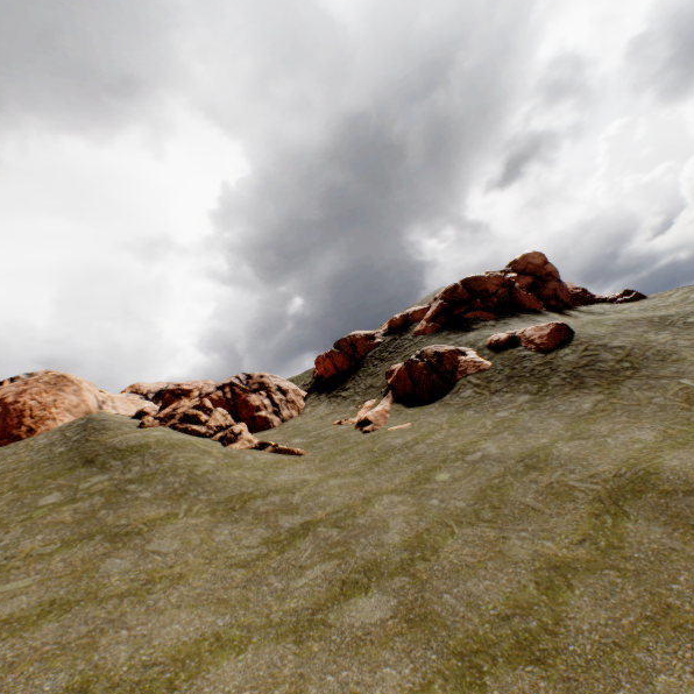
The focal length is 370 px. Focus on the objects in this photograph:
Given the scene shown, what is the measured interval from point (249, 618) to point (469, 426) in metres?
13.5

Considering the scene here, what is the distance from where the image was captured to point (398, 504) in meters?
12.8

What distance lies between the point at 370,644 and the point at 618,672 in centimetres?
425

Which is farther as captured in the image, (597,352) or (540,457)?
(597,352)

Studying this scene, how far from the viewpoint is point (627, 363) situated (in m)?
18.9

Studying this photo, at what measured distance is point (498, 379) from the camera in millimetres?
22517

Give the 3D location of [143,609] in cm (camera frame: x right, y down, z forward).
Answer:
(-477, 618, 867)

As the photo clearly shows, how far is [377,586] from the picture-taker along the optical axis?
29.6 ft

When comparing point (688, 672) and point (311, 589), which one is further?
point (311, 589)

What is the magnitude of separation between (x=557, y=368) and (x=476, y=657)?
676 inches

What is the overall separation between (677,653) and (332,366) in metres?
34.0

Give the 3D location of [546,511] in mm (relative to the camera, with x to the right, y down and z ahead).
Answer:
(5618, 4652, 10566)

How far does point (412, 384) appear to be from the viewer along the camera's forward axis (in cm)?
2623

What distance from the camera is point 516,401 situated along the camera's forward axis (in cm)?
1994

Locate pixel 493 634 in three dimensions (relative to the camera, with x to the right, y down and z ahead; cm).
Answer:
(282, 556, 724)

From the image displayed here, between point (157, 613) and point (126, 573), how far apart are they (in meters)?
2.29

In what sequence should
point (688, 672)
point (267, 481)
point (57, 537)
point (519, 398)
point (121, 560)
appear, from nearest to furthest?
1. point (688, 672)
2. point (121, 560)
3. point (57, 537)
4. point (267, 481)
5. point (519, 398)

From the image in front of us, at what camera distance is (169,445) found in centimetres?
1884

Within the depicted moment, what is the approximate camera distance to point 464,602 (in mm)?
8079

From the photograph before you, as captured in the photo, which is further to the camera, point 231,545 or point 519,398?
point 519,398

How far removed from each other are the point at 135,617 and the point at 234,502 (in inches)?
225

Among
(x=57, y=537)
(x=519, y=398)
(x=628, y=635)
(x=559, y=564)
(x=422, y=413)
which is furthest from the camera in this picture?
(x=422, y=413)

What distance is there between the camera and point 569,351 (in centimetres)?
2147
